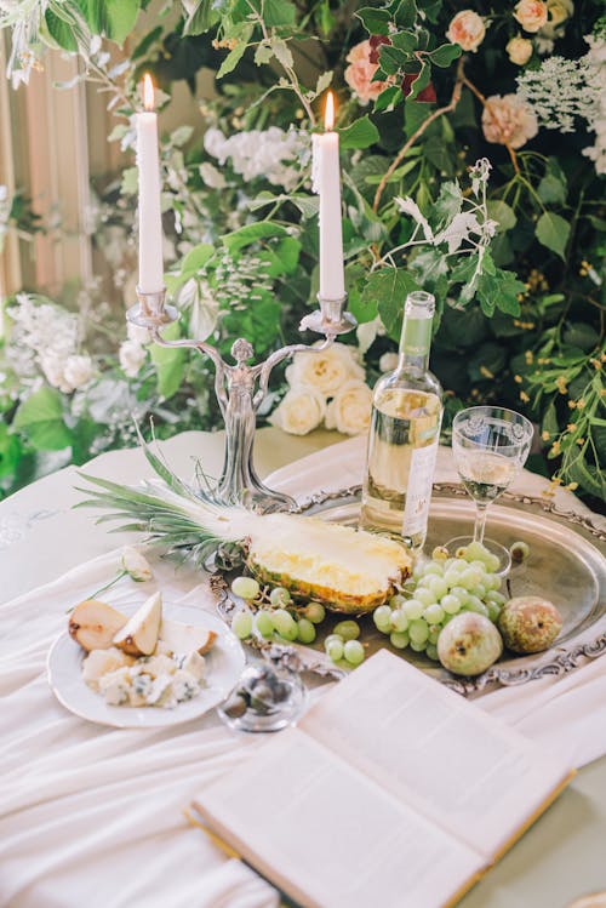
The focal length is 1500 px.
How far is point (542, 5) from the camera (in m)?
1.778
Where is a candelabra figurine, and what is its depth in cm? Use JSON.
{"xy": [243, 390], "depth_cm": 161.5}
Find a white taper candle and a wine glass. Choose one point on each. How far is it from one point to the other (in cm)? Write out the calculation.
White taper candle: at (149, 195), depth: about 148.3 cm
Wine glass: at (489, 464), depth: about 156.5 cm
Gap across the image: about 43.7 cm
Depth gap = 156.5 - 148.3 = 8.2 cm
Total distance = sqrt(gap across the image^2 + depth gap^2) = sqrt(43.7^2 + 8.2^2) = 44.5 cm
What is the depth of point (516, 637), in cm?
144.9
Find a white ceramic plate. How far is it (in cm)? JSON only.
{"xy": [147, 717], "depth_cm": 136.0}
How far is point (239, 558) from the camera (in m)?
1.568
